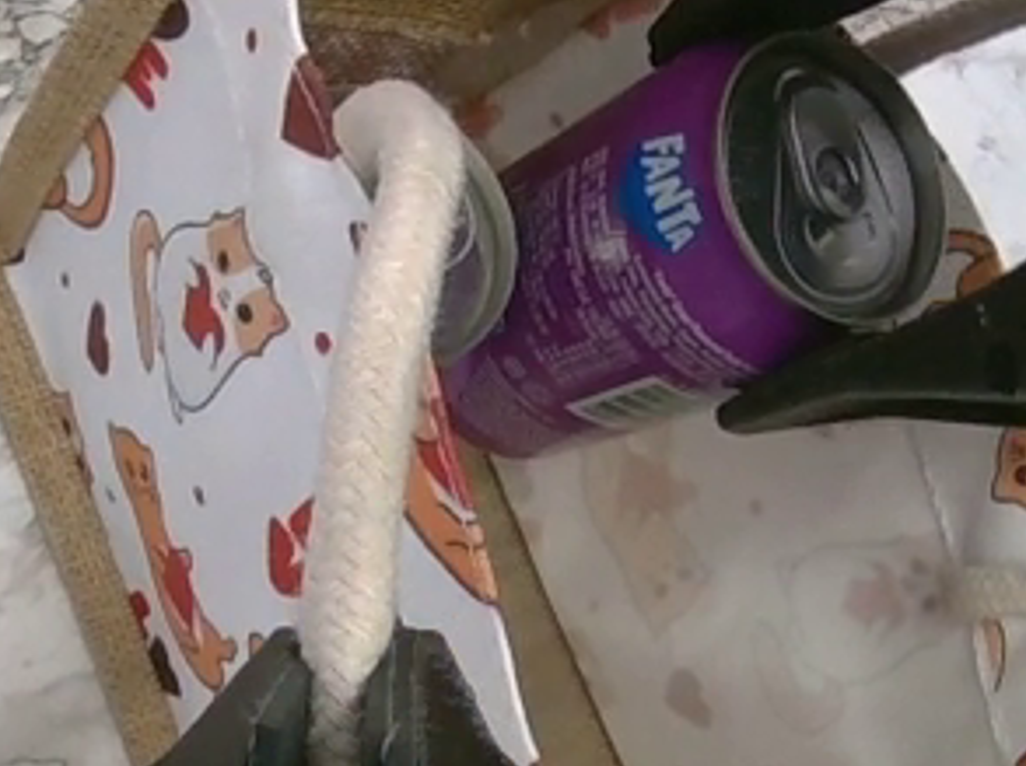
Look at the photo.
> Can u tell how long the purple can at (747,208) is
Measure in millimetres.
My estimate is 86 millimetres.
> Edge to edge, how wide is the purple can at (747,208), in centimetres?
Approximately 5.5 centimetres.
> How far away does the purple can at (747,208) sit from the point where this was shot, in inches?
9.0 inches, roughly.
